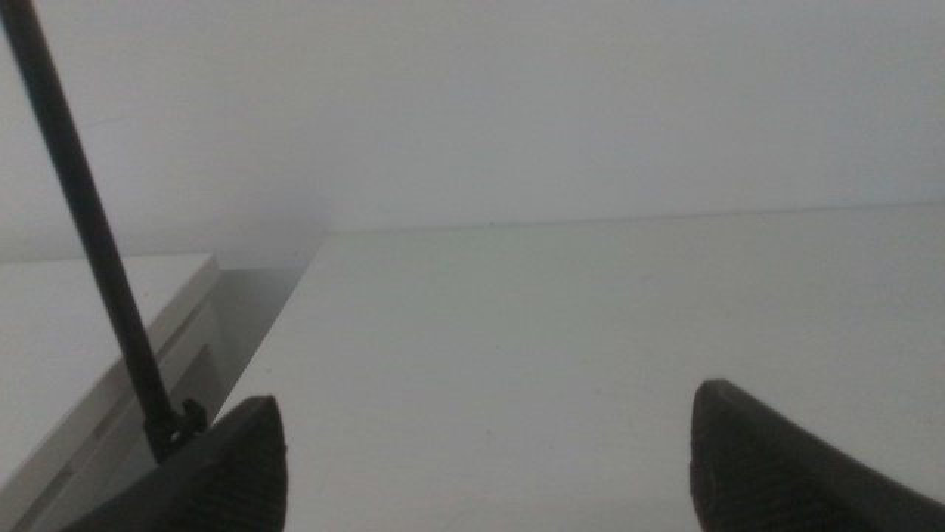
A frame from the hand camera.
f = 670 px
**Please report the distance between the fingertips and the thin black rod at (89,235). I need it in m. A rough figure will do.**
The gap is 0.37 meters.

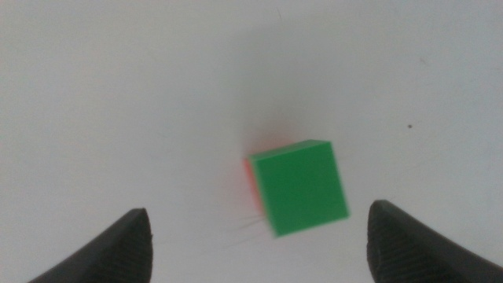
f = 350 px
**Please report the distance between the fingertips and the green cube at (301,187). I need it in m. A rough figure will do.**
The gap is 0.09 meters.

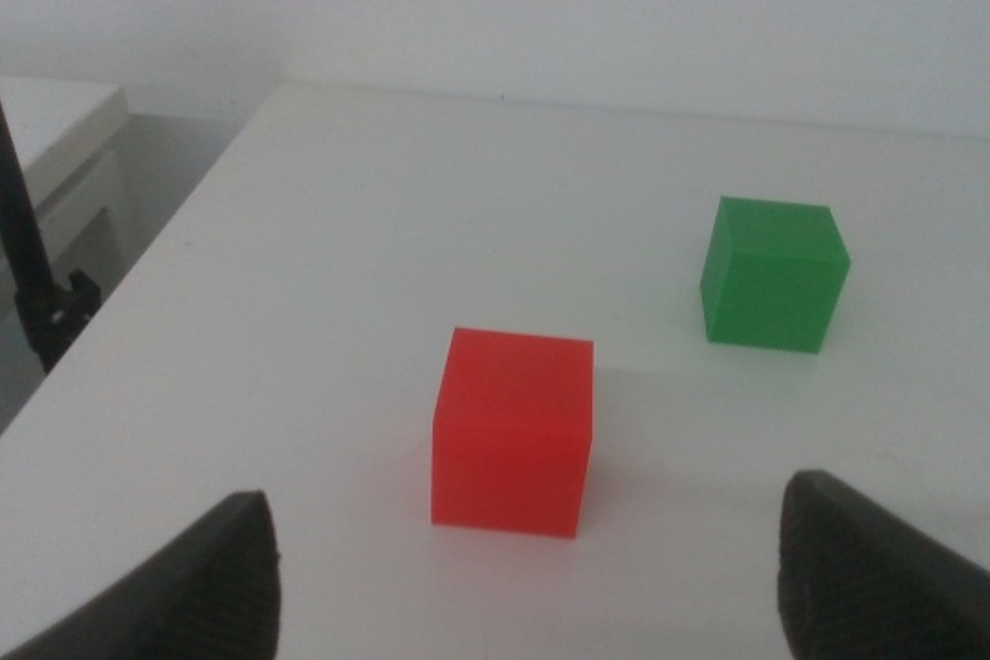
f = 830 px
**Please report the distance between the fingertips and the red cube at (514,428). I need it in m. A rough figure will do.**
The gap is 0.14 meters.

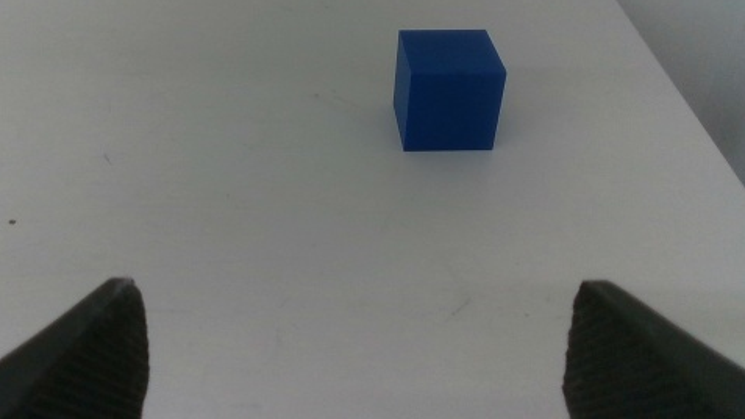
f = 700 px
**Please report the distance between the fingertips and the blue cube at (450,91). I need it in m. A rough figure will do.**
The gap is 0.27 meters.

